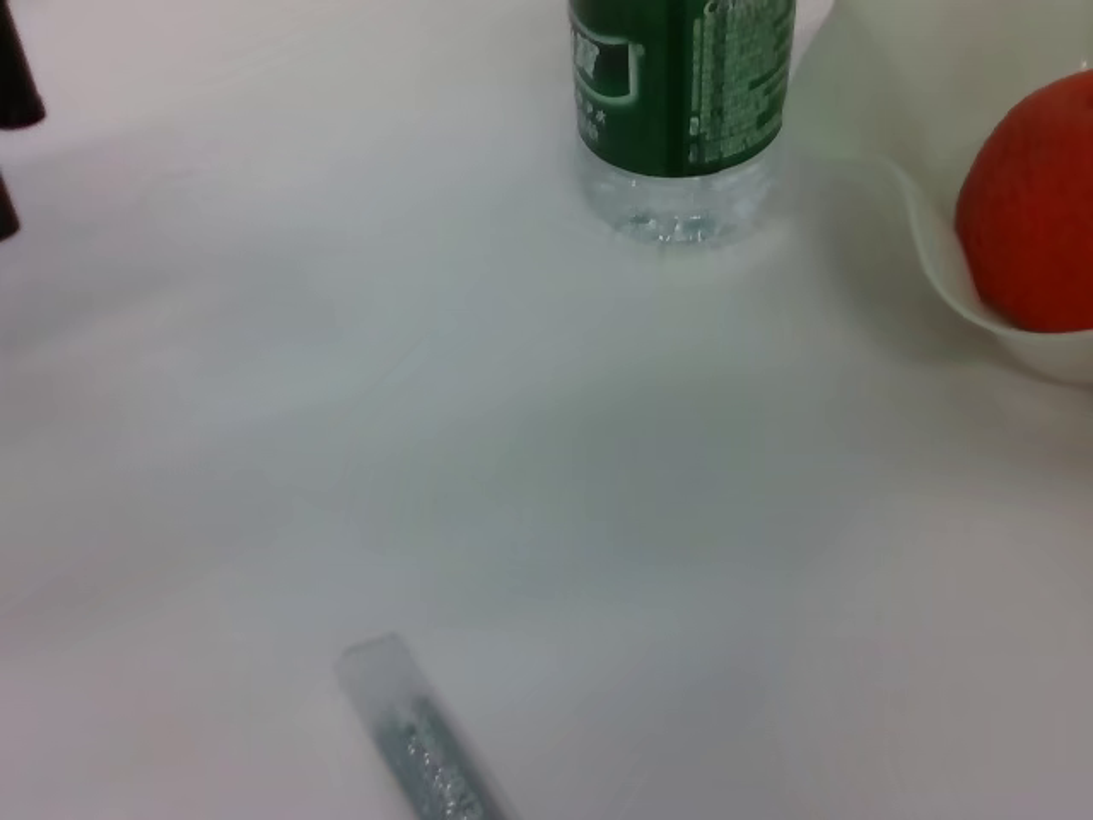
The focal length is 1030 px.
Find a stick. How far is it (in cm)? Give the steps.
Pixel: (424, 749)
Endpoints: (384, 759), (450, 720)
Size in the image = sqrt((450 - 384)**2 + (759 - 720)**2) = 77 px
Real size ~ 1.5 cm
Distance = focal length * real size / size in the image = 1030 * 1.5 / 77 = 20.1 cm
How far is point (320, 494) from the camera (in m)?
0.254
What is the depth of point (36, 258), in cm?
32.6
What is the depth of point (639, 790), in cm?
20.2
